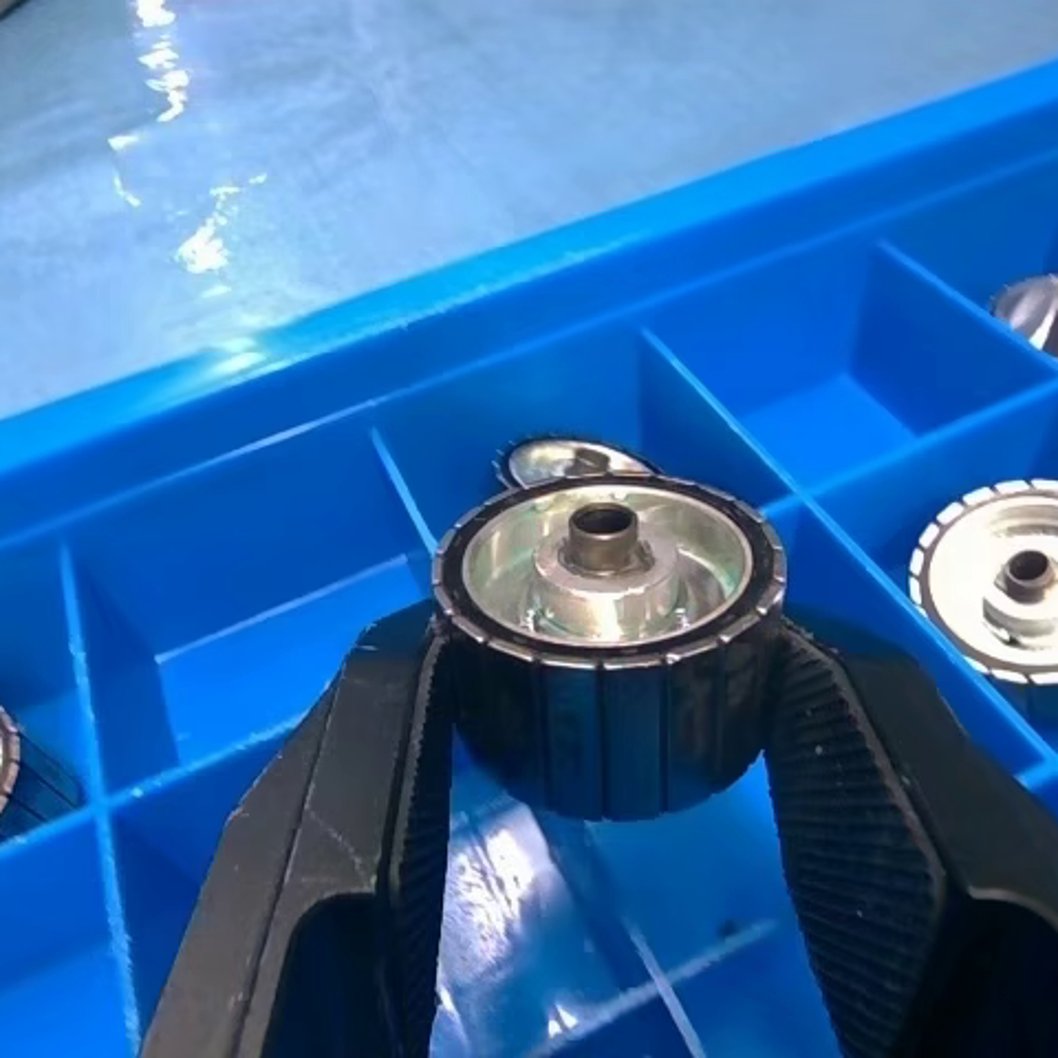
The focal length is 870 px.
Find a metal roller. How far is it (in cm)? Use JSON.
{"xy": [609, 605], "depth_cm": 8.4}
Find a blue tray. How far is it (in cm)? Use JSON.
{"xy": [320, 452], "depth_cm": 15.4}
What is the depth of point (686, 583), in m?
0.089
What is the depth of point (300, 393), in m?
0.145
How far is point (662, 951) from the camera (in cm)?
13.8
